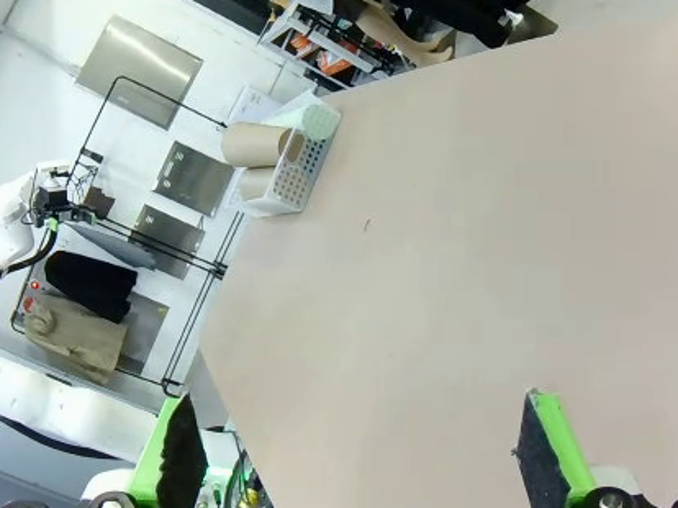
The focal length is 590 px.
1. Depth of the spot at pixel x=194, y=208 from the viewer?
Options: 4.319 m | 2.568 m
4.319 m
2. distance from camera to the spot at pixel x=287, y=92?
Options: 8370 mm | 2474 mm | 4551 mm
4551 mm
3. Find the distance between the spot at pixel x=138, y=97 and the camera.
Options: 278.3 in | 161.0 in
161.0 in
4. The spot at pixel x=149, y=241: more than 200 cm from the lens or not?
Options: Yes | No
Yes
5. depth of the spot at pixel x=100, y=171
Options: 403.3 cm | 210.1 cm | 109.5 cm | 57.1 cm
403.3 cm
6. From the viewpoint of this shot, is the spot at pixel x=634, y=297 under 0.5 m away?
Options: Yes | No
Yes
